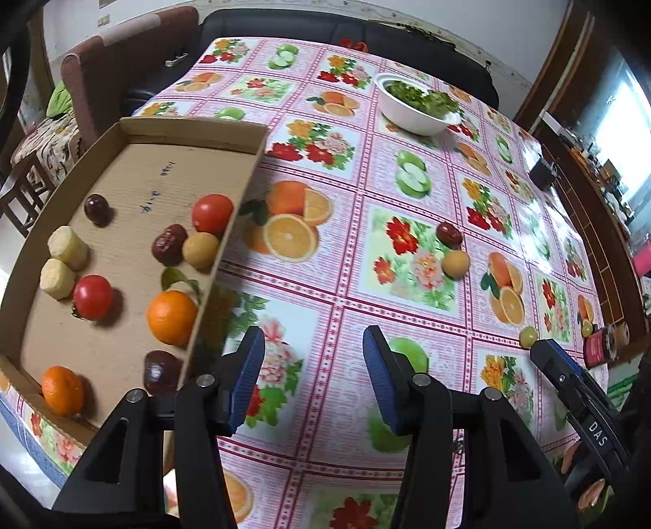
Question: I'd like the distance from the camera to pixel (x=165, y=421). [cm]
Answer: That's 6.0 centimeters.

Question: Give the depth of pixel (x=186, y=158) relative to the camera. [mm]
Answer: About 226 millimeters from the camera.

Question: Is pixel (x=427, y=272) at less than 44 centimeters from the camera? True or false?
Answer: True

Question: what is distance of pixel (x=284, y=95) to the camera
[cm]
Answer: I'd estimate 32.3 centimeters.

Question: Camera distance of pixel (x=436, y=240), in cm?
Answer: Looks like 22.9 centimeters.

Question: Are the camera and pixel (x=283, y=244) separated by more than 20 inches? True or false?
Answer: False

